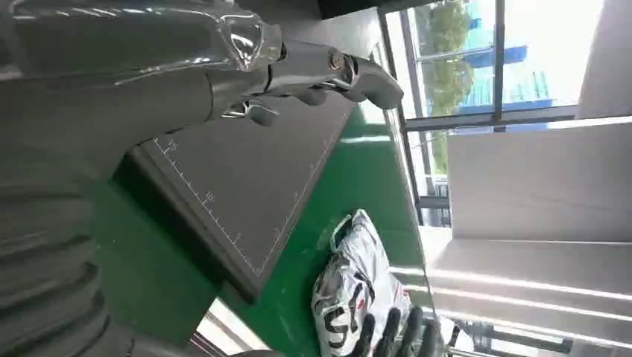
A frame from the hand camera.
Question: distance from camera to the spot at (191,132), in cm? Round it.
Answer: 23 cm

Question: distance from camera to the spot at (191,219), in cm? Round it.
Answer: 22 cm

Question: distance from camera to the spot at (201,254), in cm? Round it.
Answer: 24 cm

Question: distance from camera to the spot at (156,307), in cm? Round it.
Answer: 20 cm

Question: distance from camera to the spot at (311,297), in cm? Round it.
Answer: 41 cm

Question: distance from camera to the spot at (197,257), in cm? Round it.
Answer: 23 cm

